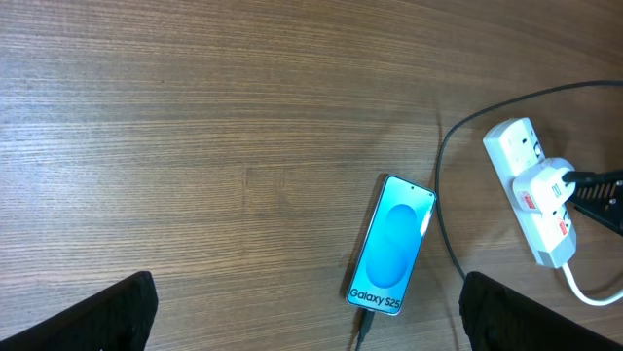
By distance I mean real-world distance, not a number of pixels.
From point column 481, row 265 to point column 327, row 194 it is 234 mm.
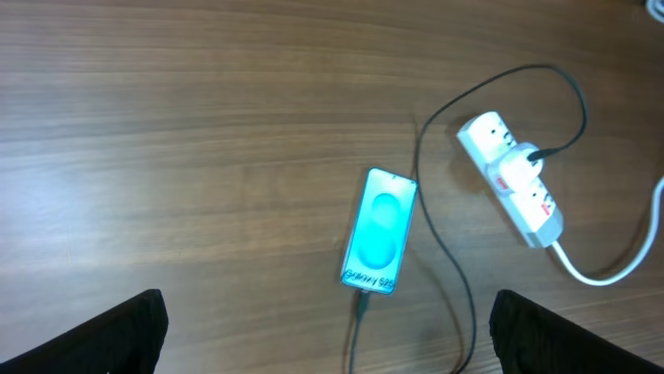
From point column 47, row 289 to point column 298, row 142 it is 292 mm.
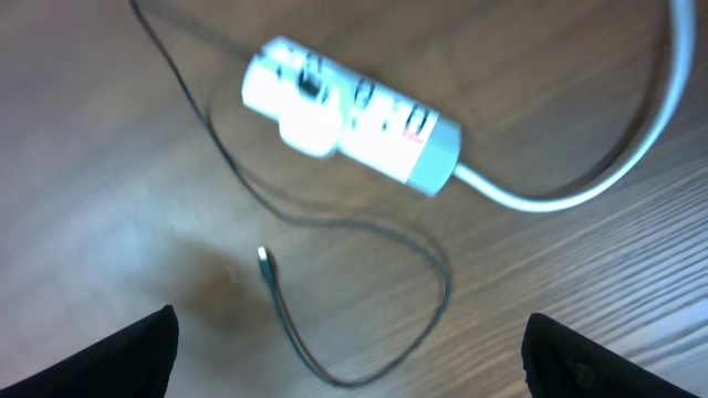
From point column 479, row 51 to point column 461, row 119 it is 65 mm.
